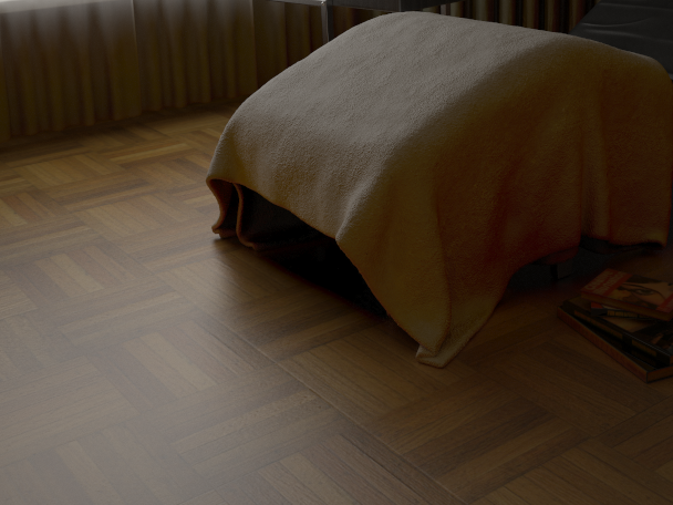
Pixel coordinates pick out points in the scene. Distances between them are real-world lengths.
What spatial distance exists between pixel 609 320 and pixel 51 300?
1.15 meters

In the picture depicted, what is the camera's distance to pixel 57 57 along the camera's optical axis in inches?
126

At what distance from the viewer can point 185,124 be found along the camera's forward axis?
3.43 metres

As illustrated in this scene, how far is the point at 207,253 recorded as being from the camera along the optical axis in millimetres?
2333

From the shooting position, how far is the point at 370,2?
264 centimetres

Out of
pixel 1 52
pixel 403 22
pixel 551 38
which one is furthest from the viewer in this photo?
pixel 1 52

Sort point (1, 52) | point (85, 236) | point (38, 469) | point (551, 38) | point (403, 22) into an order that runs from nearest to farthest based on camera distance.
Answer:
point (38, 469) → point (551, 38) → point (403, 22) → point (85, 236) → point (1, 52)

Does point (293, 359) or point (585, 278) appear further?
point (585, 278)

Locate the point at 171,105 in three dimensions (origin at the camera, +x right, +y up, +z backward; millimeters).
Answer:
(-599, 528, -3520)

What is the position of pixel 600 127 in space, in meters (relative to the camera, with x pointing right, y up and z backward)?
(0.55, 0.26, -2.01)

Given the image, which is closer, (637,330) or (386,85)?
(637,330)

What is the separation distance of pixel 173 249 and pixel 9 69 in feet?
3.95

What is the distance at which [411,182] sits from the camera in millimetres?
1785

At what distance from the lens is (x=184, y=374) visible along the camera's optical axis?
1.81 metres

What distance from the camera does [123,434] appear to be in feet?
5.40

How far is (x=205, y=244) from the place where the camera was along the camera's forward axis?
2.38 meters

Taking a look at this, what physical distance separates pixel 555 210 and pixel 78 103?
1.91 m

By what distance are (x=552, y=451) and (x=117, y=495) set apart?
2.12ft

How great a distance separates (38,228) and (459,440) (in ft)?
4.57

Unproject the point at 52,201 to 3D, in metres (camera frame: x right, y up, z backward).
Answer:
(-0.78, 0.14, -2.73)

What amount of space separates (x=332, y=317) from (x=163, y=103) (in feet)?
5.76

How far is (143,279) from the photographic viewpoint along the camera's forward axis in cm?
221

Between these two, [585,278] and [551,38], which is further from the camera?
[585,278]
